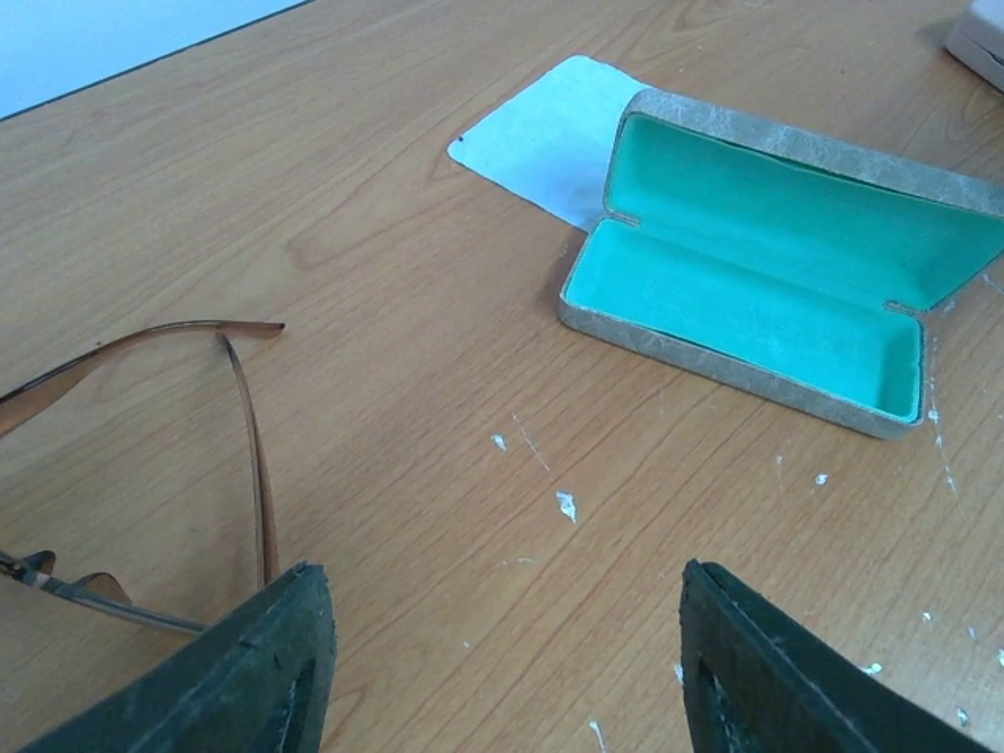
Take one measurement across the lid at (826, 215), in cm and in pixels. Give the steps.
True size ≈ 15.8 cm
Opposite edges: (613, 155), (989, 262)
Apparent size = √((989 − 613)² + (262 − 155)²) = 391 px
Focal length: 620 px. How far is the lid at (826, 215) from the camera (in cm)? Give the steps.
Distance from the camera = focal length × true size ÷ apparent size = 620 × 15.8 ÷ 391 = 25.1 cm
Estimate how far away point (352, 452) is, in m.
0.252
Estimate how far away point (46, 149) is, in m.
0.340
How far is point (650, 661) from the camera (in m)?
0.215
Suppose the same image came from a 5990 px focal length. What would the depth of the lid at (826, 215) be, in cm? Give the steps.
Distance from the camera = focal length × true size ÷ apparent size = 5990 × 15.8 ÷ 391 = 242.1 cm
